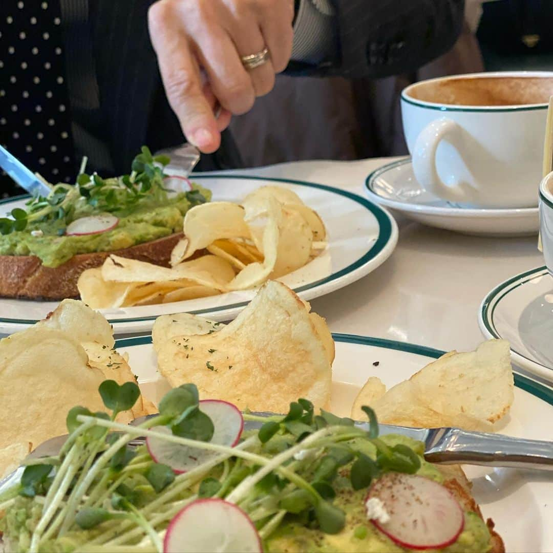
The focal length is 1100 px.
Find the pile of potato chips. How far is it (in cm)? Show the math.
Location: (216, 253)
Opposite edges: (82, 299), (318, 217)
Span in the image = √((318 − 82)² + (299 − 217)²) = 250 px
Real span ≈ 11.5 cm
Distance from the camera = focal length × real span ÷ span in the image = 1100 × 11.5 ÷ 250 = 50.6 cm
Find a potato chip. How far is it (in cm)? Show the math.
Location: (255, 355)
Opposite edges: (158, 364), (326, 351)
Span in the image = √((326 − 158)² + (364 − 351)²) = 169 px
Real span ≈ 5.9 cm
Distance from the camera = focal length × real span ÷ span in the image = 1100 × 5.9 ÷ 169 = 38.4 cm
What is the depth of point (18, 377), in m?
0.370
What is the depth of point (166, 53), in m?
0.639
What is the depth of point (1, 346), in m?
0.370
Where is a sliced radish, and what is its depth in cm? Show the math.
Location: (199, 455)
Opposite edges: (156, 461), (241, 413)
Span in the image = √((241 − 156)² + (461 − 413)²) = 98 px
Real span ≈ 2.8 cm
Distance from the camera = focal length × real span ÷ span in the image = 1100 × 2.8 ÷ 98 = 31.4 cm
